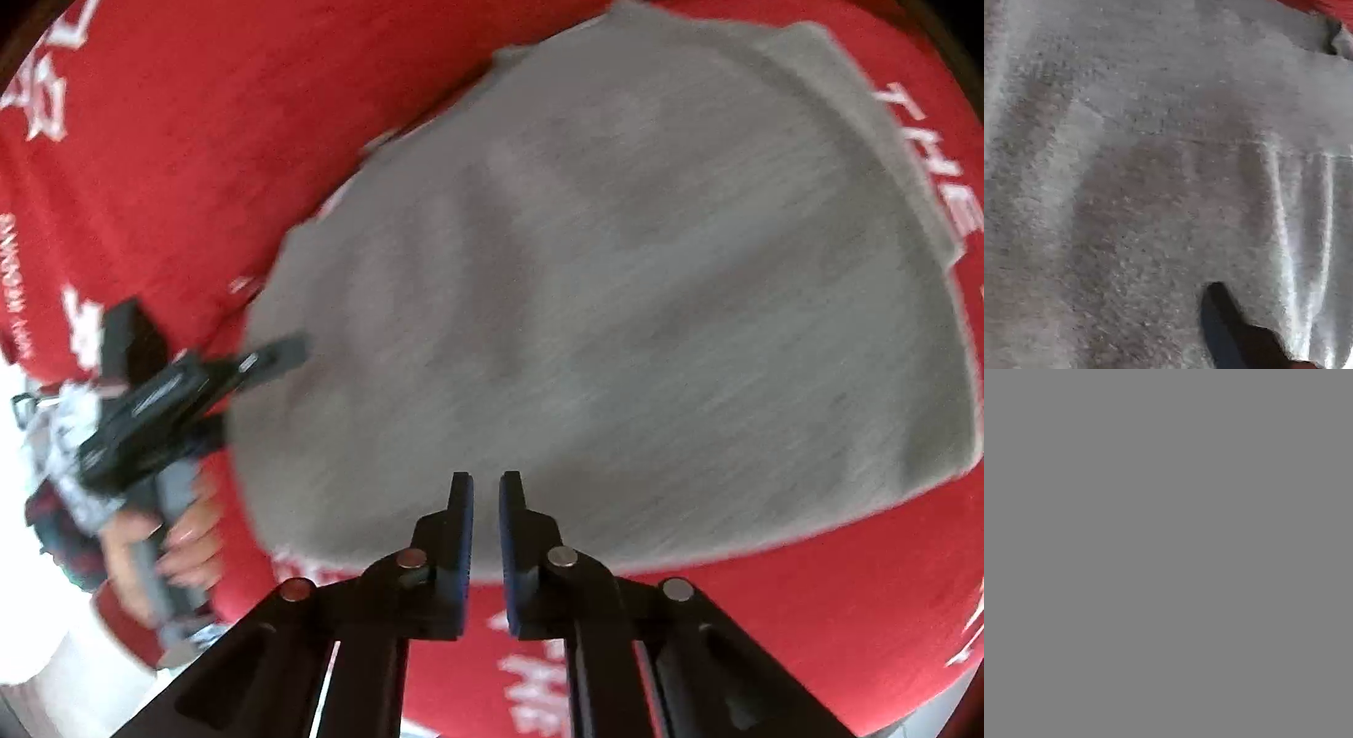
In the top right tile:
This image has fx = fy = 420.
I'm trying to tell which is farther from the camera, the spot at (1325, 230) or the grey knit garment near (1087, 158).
The spot at (1325, 230) sits farther back.

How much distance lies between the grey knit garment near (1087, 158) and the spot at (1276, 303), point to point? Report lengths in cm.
roughly 8.9 cm

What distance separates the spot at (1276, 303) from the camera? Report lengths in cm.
It's roughly 15.2 cm from the lens.

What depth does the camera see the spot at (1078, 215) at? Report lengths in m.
The camera is 0.114 m from the spot at (1078, 215).

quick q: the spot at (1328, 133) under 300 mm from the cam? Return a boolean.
true

